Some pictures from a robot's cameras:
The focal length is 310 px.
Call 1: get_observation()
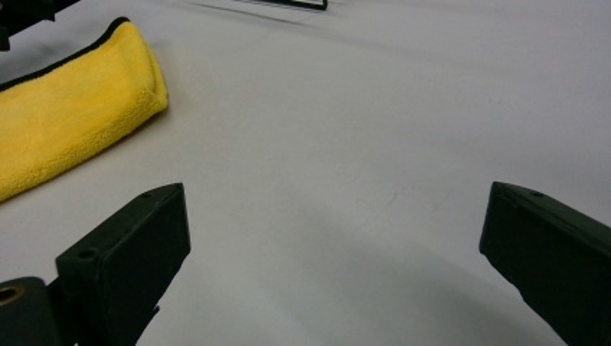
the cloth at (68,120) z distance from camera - 23 cm
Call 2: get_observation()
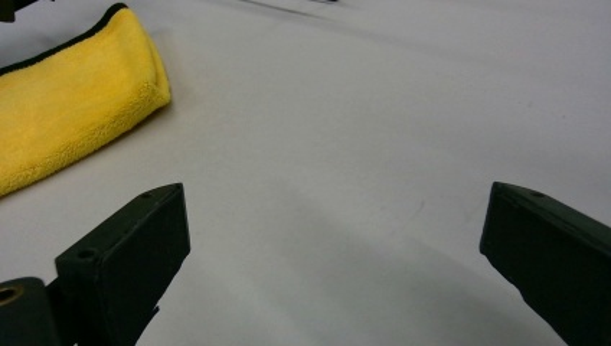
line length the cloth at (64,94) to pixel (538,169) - 31 cm
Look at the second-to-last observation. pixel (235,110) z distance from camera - 22 cm
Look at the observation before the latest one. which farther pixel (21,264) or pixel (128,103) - Pixel (128,103)
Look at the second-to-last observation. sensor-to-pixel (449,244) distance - 13 cm
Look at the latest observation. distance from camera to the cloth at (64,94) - 24 cm
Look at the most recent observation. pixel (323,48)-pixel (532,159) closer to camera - Pixel (532,159)
